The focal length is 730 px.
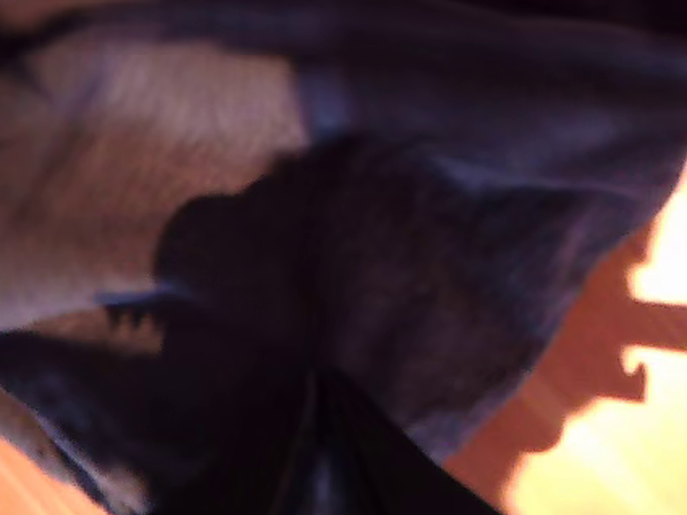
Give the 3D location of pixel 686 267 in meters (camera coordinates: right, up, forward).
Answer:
(0.071, -0.002, 0.157)

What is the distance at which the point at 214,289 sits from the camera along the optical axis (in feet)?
0.565

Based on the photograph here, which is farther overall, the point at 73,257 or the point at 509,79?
the point at 73,257

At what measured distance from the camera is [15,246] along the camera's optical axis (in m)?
0.188

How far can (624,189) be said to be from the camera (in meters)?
0.154

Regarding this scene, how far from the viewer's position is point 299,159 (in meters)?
0.166

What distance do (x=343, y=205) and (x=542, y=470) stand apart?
0.250ft

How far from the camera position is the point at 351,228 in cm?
16.2

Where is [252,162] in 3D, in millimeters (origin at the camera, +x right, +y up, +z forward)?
(-21, 22, 169)

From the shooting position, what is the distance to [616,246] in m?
0.159

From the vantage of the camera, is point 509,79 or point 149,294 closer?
point 509,79

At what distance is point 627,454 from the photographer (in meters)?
0.168

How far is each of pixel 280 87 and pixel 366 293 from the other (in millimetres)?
50

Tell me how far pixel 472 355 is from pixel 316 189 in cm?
5.0

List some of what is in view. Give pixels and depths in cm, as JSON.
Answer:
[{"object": "underwear", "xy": [269, 139], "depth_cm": 16.7}]

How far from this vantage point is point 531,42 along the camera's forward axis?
0.149 m

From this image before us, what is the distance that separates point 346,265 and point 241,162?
35 millimetres

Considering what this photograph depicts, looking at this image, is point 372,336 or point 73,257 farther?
point 73,257
